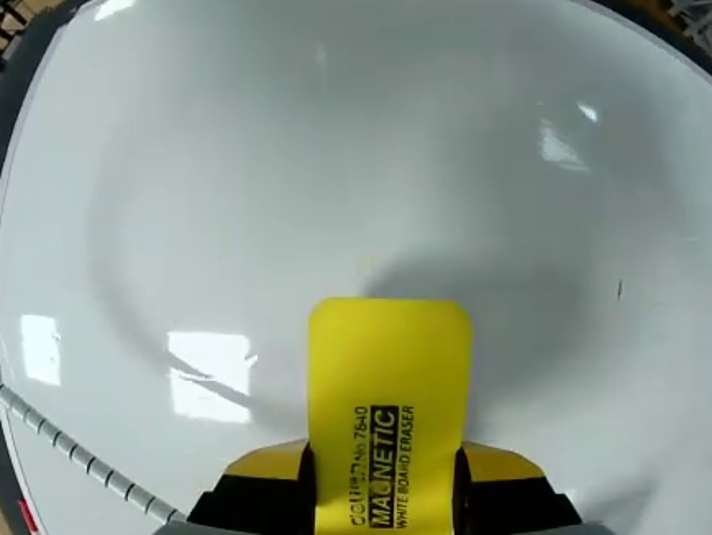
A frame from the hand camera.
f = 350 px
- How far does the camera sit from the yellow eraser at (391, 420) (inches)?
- 3.5 in
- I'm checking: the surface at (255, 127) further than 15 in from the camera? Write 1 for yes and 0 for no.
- 0
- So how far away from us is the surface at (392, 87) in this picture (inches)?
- 6.4 in
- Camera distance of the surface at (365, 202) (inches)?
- 6.3 in
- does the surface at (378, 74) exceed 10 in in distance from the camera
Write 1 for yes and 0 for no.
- 0
